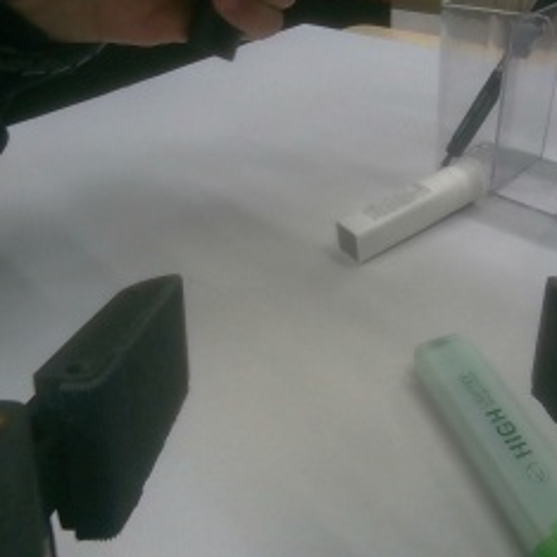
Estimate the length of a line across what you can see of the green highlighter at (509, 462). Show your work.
Physical size: about 2.3 cm
Endpoints: (484, 482), (540, 439)
Apparent size = sqrt((540 - 484)^2 + (482 - 439)^2) = 71 px
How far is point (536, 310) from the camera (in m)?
0.23
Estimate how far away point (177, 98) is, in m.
0.48
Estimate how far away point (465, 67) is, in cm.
27.4
